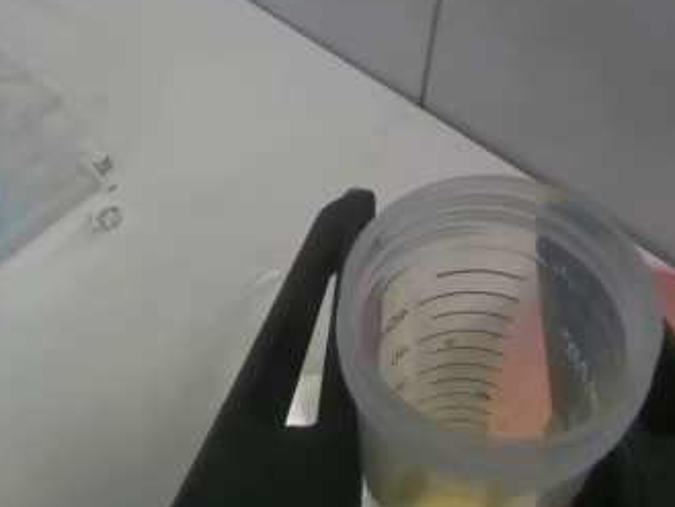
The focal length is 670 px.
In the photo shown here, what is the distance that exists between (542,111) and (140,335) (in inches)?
10.04

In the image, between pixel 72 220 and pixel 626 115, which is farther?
pixel 72 220

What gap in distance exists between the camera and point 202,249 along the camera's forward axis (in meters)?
0.388

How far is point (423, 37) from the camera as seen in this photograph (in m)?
0.404

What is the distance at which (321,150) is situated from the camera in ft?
1.407

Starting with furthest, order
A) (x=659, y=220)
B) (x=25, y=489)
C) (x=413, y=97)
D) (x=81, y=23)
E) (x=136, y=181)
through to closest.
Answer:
(x=81, y=23), (x=413, y=97), (x=136, y=181), (x=659, y=220), (x=25, y=489)

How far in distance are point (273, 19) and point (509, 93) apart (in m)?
0.197

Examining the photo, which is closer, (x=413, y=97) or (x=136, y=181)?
(x=136, y=181)

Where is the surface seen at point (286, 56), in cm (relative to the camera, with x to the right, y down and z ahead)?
(-3.5, -13.8, 47.2)

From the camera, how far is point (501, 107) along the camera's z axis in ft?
1.307

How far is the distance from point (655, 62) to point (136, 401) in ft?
0.997

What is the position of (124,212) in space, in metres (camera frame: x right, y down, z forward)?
(-0.123, -0.024, 0.400)

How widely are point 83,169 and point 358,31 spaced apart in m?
0.193

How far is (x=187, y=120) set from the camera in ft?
1.441

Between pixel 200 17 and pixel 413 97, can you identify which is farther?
pixel 200 17

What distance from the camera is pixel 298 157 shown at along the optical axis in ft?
1.395

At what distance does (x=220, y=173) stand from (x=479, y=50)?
0.172 m

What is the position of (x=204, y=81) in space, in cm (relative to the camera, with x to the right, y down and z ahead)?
(-8.8, -11.6, 45.8)

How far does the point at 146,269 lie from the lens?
0.380 metres

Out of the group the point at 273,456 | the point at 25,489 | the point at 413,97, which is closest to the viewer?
the point at 273,456

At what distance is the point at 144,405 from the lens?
33.9 centimetres

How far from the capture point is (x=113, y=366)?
35.0cm

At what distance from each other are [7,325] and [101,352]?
2.06 inches
